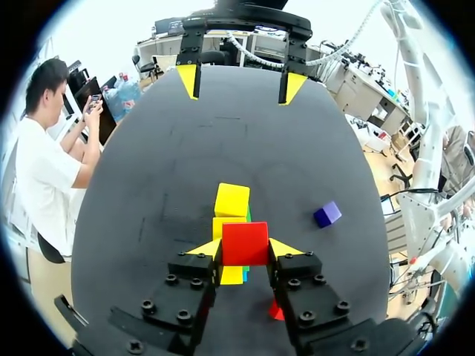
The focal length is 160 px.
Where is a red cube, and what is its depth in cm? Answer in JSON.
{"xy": [245, 239], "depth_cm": 10.1}
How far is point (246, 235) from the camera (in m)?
0.102
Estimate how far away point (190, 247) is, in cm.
19.9
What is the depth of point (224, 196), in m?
0.148
